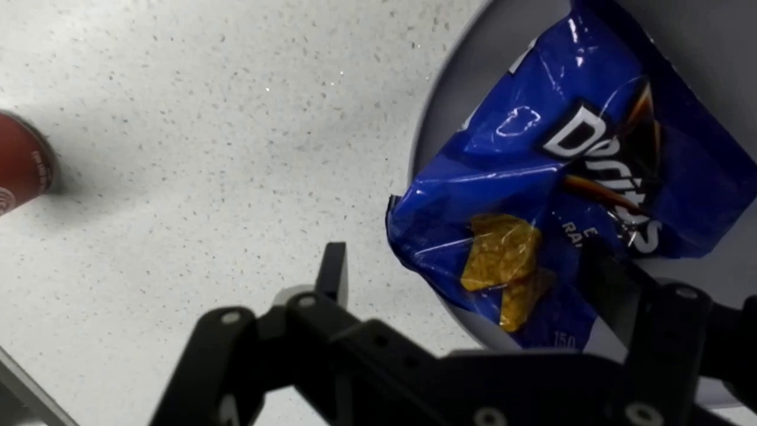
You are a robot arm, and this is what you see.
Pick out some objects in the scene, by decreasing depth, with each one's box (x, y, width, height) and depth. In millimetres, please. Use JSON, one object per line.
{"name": "red can", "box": [0, 111, 55, 104], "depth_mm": 249}
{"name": "gray plate", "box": [410, 0, 347, 407], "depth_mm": 174}
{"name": "blue Doritos chip bag", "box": [386, 0, 371, 350], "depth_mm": 145}

